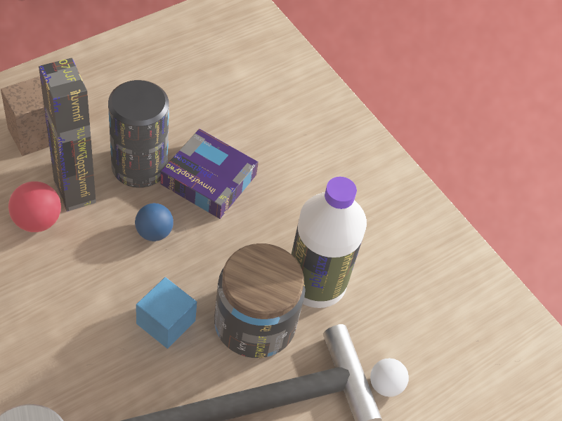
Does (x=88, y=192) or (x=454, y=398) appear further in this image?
(x=88, y=192)

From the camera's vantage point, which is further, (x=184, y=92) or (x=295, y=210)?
(x=184, y=92)

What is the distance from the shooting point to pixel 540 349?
1102mm

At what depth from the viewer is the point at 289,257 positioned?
101.7 cm

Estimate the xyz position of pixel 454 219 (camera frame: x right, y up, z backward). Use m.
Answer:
(0.207, -0.011, -1.190)

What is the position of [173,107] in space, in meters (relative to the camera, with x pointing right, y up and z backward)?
(-0.135, 0.129, -1.242)

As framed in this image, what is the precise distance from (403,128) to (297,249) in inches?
46.88

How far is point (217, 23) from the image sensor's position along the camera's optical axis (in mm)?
1332

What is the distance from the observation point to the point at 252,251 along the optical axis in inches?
40.02

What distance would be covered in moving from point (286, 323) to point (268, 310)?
0.035 metres

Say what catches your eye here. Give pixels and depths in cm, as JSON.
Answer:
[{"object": "ball", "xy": [34, 206], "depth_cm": 107.5}]

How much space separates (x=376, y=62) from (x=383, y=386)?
1374mm

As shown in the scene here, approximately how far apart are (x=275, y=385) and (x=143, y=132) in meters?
0.306

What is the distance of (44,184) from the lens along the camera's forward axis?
1097 mm

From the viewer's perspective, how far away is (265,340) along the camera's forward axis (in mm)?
1020

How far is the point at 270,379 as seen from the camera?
41.20 inches

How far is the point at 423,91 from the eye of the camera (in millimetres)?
2254

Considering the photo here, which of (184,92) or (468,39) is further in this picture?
(468,39)
